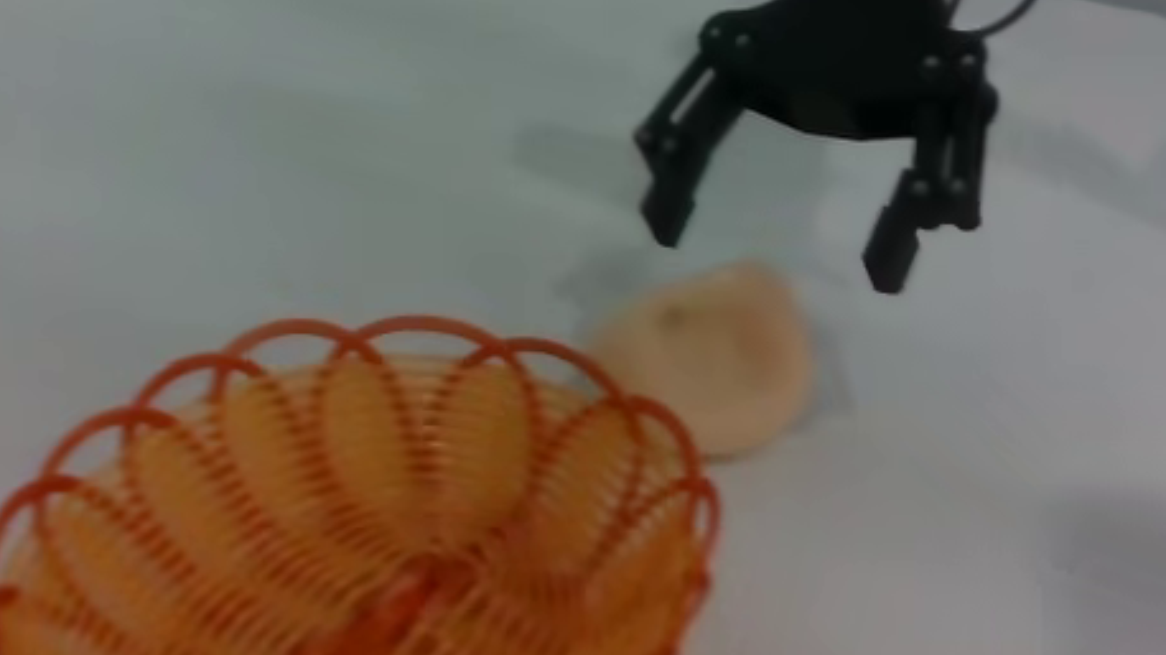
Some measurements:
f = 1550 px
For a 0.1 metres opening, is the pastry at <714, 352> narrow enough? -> yes
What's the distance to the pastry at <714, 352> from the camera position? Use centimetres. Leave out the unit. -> 44.1
